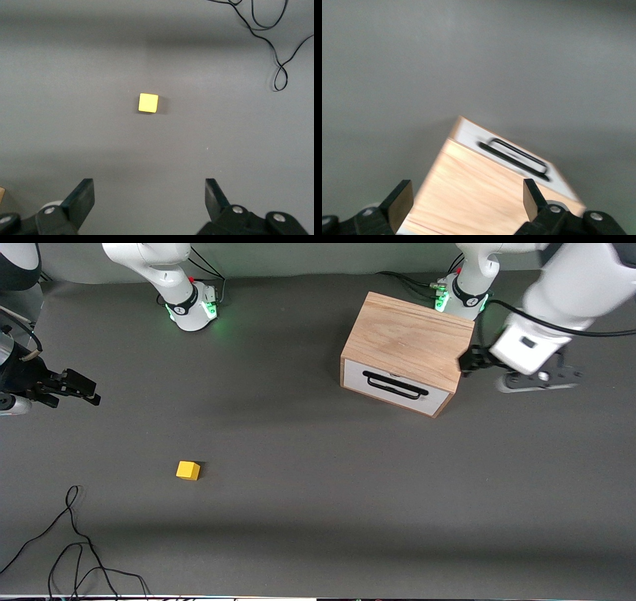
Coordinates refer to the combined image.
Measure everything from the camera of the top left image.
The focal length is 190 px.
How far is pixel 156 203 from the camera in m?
0.625

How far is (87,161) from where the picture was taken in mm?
619

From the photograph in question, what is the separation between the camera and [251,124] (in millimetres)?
586

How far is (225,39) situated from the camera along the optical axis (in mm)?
563

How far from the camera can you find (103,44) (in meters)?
0.579

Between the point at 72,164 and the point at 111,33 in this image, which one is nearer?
the point at 111,33

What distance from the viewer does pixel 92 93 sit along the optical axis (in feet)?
1.956

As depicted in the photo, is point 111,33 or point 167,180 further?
point 167,180

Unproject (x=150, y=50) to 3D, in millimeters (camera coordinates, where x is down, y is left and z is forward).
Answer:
(-207, 24, 575)

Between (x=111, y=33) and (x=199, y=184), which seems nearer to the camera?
(x=111, y=33)

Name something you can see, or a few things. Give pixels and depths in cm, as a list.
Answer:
- block [148, 102]: 54.6 cm

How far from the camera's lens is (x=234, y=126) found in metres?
0.589

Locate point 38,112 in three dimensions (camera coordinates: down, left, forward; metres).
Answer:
(-0.021, 0.387, 0.609)

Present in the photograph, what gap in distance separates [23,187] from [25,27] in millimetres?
522

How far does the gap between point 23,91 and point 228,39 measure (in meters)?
0.660

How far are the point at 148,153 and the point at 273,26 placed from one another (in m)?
0.538

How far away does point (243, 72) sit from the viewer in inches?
22.49

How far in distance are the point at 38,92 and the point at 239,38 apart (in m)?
0.649
